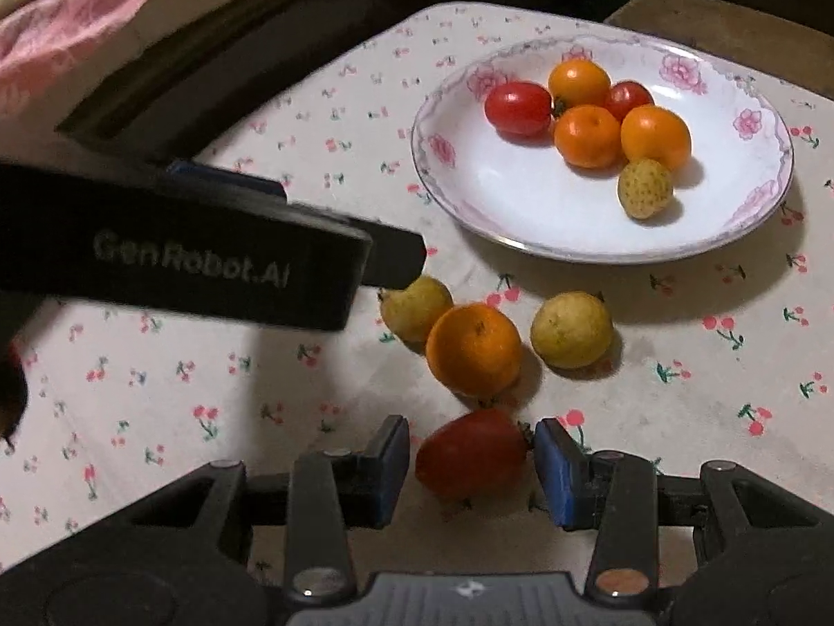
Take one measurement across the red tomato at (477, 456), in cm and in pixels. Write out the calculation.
Real size ≈ 3.3 cm
Edge pixels: (420, 482), (524, 435)
Apparent size = sqrt((524 - 420)^2 + (482 - 435)^2) = 114 px
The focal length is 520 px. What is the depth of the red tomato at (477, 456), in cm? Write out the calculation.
Depth = focal length * real size / apparent size = 520 * 3.3 / 114 = 15.1 cm
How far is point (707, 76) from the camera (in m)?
0.25
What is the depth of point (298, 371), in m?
0.21
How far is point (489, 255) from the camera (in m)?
0.23
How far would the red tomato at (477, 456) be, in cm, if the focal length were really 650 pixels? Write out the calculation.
Depth = focal length * real size / apparent size = 650 * 3.3 / 114 = 18.8 cm
